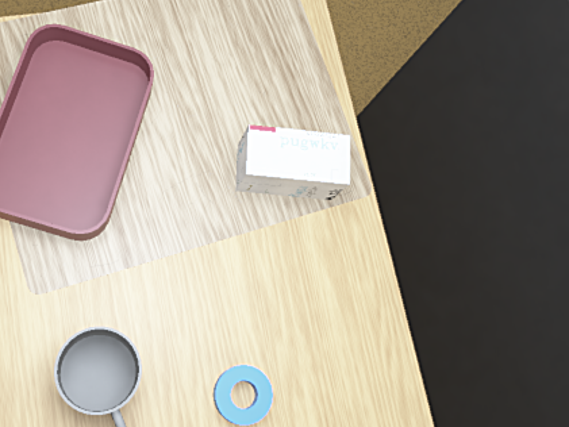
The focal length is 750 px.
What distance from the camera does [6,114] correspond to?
2.858 feet

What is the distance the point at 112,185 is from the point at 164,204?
67 millimetres

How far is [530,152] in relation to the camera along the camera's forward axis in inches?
44.19

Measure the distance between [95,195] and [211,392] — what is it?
0.896 ft

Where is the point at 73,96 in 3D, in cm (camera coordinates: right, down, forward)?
(-26.4, -14.6, 91.5)

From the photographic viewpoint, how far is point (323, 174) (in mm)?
890

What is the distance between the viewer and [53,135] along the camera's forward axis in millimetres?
896

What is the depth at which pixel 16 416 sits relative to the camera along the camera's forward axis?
81.4 cm

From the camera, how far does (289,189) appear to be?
0.93m

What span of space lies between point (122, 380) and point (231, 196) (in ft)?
0.85

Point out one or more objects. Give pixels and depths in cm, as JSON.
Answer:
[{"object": "box", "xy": [292, 162], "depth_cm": 88.4}, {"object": "tray", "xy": [65, 133], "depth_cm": 90.1}, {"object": "mug", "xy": [99, 373], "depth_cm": 84.3}]

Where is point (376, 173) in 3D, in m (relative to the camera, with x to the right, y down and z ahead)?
(0.199, -0.087, 1.658)

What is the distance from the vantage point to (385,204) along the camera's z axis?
163.6 cm

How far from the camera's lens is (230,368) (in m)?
0.87
